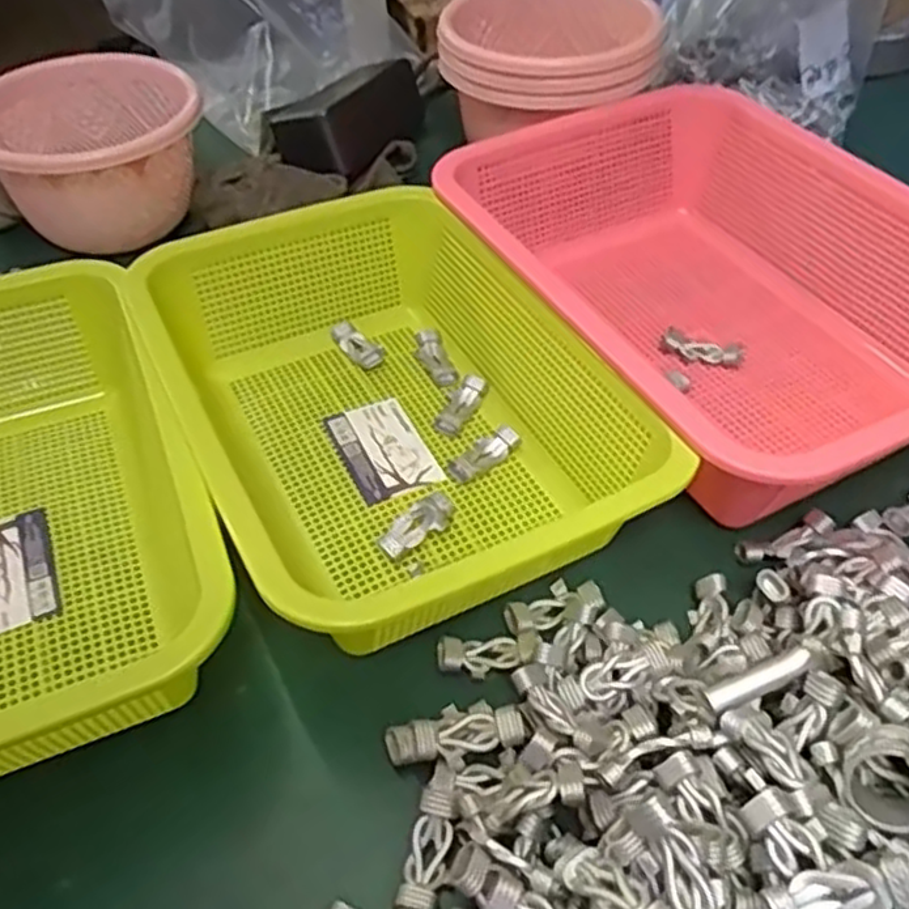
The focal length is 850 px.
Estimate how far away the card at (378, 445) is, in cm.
45.4
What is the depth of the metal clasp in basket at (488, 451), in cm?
44.4
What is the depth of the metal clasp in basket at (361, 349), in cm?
50.2
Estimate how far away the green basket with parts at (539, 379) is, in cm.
41.6
